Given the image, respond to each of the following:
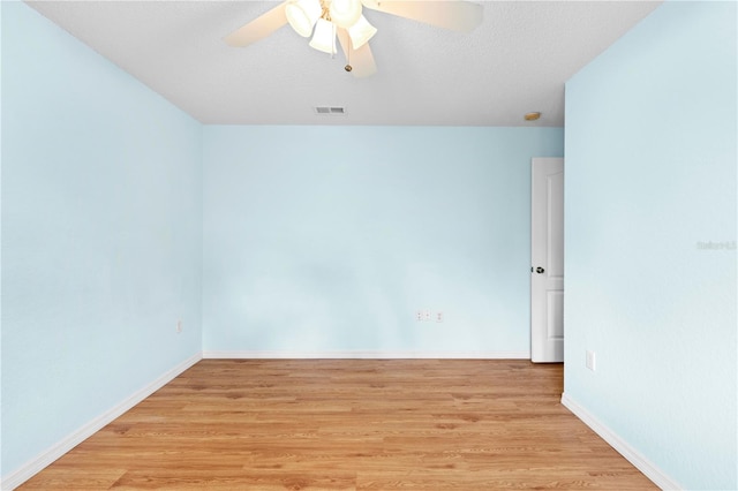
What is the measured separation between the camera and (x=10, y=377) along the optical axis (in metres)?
1.75

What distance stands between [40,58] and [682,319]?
3.45 m

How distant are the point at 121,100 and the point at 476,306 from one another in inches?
136

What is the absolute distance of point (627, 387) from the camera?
203cm

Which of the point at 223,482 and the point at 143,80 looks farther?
the point at 143,80

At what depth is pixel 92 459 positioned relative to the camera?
1980mm

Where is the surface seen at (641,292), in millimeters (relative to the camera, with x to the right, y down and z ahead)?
(1450, 248, 1927)

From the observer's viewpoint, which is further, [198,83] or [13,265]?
[198,83]

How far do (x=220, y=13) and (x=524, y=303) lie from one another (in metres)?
3.47

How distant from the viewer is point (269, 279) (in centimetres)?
370

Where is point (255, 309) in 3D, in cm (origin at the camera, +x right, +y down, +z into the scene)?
(-116, 65, 370)

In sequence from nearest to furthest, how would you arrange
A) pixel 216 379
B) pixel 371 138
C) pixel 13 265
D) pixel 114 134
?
1. pixel 13 265
2. pixel 114 134
3. pixel 216 379
4. pixel 371 138

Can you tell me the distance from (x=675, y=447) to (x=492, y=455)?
2.77 ft

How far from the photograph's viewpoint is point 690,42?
165cm

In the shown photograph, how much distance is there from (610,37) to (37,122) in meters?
3.17

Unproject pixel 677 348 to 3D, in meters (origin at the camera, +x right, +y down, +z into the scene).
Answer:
(1.45, 0.48, 1.70)

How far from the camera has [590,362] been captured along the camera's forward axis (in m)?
2.35

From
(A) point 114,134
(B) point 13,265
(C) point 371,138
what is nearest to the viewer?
(B) point 13,265

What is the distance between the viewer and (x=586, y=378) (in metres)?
2.40

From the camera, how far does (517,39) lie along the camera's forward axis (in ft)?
6.88

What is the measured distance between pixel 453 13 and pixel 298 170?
2543 mm

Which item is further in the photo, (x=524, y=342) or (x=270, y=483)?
(x=524, y=342)

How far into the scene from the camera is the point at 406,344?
12.1 ft
